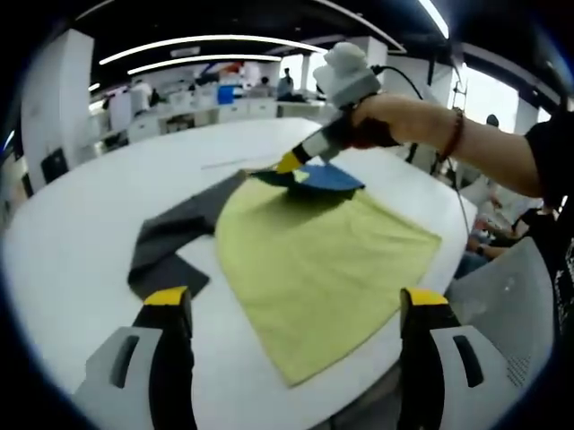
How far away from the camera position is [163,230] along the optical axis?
25.9 centimetres

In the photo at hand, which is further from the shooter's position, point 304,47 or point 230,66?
point 230,66

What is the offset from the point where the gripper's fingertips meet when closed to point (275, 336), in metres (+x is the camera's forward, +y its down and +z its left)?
(0.044, 0.083, 0.016)

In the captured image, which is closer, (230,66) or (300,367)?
(300,367)

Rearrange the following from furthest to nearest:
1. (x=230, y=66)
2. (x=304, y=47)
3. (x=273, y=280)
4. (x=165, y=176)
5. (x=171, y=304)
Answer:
1. (x=230, y=66)
2. (x=304, y=47)
3. (x=165, y=176)
4. (x=273, y=280)
5. (x=171, y=304)

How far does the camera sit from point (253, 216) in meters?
0.323

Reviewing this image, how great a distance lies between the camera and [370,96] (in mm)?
178

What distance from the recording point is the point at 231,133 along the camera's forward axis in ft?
2.596

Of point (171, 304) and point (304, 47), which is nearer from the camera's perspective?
point (171, 304)

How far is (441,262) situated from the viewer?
0.259 meters

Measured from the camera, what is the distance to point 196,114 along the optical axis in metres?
3.785

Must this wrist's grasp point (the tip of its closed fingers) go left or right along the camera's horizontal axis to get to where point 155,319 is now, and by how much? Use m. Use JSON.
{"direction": "left", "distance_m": 0.064}

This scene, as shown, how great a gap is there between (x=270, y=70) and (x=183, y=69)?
117.31 inches

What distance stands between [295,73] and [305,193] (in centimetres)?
652.2

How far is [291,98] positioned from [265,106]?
0.542 metres

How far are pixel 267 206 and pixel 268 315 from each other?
0.668ft

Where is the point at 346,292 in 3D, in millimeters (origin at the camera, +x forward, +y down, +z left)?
(218, 104, -67)

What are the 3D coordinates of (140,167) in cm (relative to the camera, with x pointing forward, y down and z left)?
(47.2, -14.0, 51.0)

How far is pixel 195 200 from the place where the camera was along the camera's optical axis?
0.349 metres

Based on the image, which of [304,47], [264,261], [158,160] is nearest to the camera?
[264,261]

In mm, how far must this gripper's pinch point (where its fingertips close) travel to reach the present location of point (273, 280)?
112

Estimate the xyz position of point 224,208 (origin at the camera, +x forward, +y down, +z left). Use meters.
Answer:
(0.333, -0.003, 0.126)

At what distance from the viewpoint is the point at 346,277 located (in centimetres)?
23.8

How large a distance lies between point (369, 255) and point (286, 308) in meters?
0.150

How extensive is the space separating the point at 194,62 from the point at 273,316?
6980 millimetres

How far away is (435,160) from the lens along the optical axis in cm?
144.5

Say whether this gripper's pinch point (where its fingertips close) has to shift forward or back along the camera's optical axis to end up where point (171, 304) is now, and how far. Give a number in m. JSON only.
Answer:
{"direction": "back", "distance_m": 0.047}
